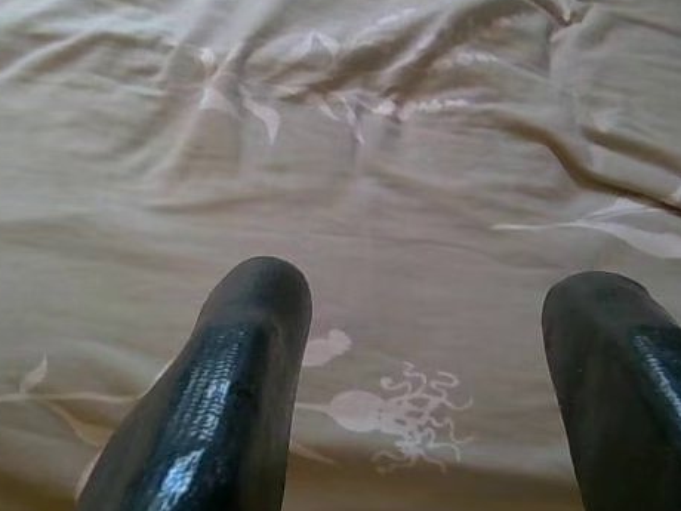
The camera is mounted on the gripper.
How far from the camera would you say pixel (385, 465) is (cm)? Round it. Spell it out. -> Thirty-one centimetres
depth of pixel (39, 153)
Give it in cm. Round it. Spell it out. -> Thirty-nine centimetres
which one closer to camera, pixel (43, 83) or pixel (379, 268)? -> Pixel (379, 268)
